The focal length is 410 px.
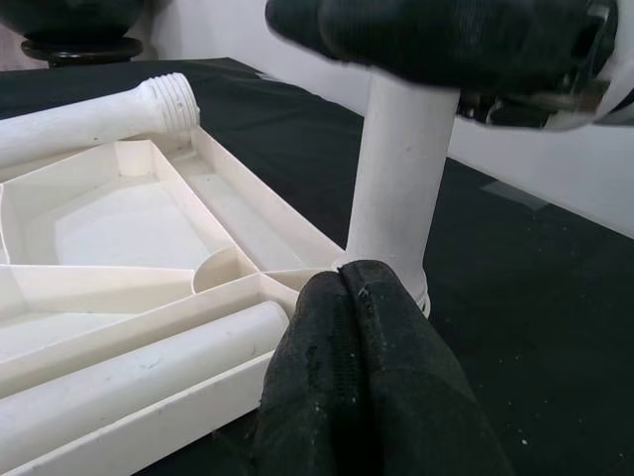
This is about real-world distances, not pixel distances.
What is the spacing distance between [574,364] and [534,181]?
0.815ft

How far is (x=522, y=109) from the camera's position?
0.473 feet

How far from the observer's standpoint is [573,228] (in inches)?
15.22

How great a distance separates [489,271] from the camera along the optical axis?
0.315 m

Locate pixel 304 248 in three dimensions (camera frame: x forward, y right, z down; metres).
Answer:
(0.289, -0.012, 0.004)

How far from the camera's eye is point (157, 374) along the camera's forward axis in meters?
0.182

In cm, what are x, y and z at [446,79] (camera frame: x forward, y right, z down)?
(11.4, 3.5, -4.6)

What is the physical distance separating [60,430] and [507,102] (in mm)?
210

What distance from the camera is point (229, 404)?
0.625ft

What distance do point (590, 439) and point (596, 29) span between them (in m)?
0.191

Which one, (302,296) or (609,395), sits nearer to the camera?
(302,296)

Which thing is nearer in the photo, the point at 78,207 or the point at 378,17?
the point at 378,17

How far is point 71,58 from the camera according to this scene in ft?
2.990

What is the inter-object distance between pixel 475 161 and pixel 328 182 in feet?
0.615

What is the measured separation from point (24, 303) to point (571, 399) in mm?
318

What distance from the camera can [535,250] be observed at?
34.9cm

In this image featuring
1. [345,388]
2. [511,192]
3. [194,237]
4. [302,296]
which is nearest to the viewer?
[345,388]

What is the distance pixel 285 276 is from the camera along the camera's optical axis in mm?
236

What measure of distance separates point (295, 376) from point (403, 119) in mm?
135

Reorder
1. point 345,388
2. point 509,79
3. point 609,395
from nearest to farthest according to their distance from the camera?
1. point 345,388
2. point 509,79
3. point 609,395

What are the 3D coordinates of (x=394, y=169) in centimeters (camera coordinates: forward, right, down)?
(18.3, 3.3, -3.3)

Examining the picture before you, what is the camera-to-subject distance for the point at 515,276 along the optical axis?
12.35 inches

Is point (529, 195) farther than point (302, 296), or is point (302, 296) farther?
point (529, 195)
